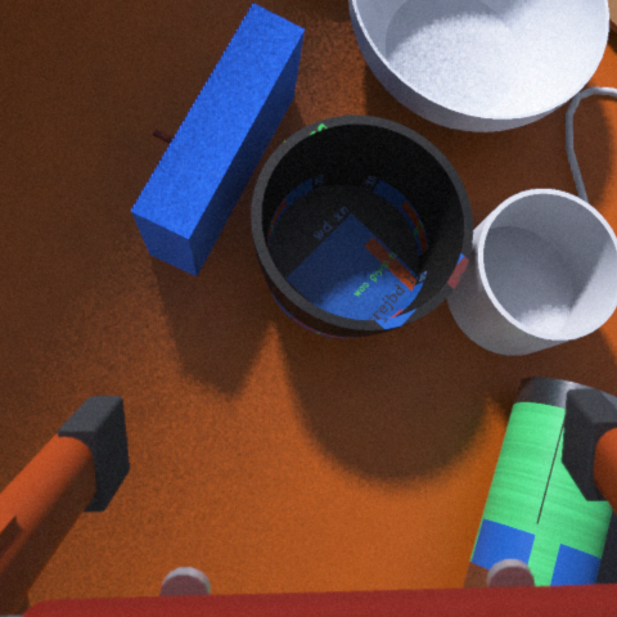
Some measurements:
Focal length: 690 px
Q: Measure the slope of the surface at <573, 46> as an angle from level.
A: around 65 deg
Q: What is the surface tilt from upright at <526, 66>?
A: around 47 deg
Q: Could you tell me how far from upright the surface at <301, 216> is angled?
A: around 90 deg
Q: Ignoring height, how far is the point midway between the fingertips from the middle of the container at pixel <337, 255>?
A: around 11.9 centimeters
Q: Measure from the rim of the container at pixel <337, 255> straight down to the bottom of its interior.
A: around 6.6 centimeters
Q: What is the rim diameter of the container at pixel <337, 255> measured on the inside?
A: around 10.4 centimeters
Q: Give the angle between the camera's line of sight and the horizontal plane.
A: around 77 deg
